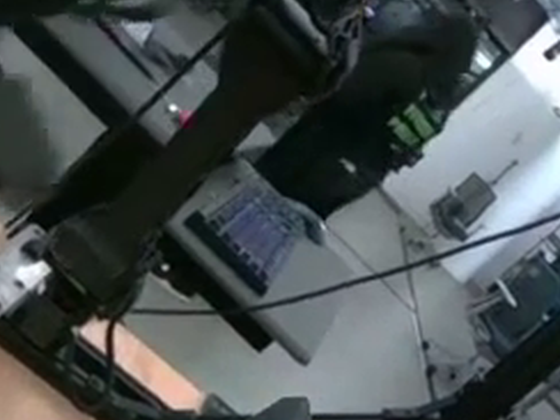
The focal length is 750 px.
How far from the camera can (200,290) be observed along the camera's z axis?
109.6cm

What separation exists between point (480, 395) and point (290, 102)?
1.136ft

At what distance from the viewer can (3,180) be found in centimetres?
26.7

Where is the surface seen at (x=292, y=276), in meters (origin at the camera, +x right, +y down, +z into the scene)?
(0.025, 0.111, 1.236)

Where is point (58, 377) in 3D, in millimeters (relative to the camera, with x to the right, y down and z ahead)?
(-208, 162, 739)

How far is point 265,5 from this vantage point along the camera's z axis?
58.3 cm

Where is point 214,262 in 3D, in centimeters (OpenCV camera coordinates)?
(-8.8, 7.7, 108.6)

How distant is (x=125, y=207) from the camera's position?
0.692 m

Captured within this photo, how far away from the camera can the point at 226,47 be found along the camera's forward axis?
61.1 centimetres

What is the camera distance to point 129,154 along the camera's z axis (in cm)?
107.7

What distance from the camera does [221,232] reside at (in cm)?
113.6

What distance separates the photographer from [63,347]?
0.760 m

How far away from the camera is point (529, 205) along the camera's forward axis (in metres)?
5.278
